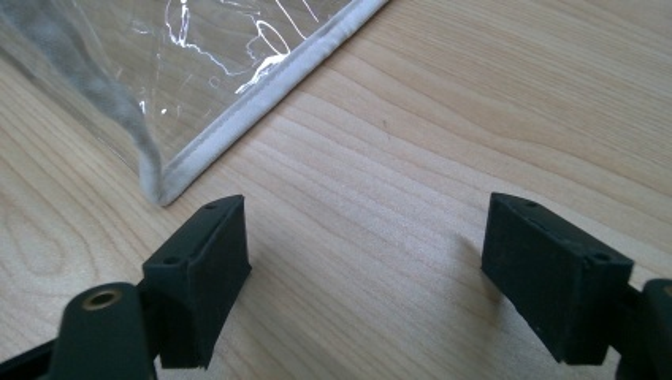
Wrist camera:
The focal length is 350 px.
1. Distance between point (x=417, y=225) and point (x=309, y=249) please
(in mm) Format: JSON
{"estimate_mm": 36}
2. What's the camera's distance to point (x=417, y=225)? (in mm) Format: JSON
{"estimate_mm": 114}
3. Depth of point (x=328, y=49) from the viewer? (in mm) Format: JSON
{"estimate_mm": 149}
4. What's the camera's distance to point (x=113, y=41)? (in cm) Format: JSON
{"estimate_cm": 16}
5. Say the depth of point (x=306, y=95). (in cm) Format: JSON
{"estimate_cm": 14}
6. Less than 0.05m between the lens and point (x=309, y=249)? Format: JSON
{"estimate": false}
